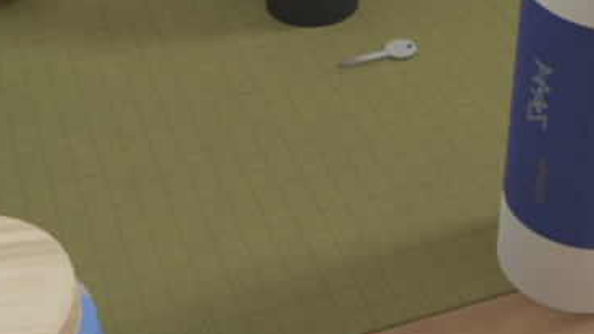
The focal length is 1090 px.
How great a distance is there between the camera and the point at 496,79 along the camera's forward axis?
627 mm

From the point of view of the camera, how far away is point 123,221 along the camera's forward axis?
1.806 ft

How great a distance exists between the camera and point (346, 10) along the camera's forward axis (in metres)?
0.680

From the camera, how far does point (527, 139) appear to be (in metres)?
0.449
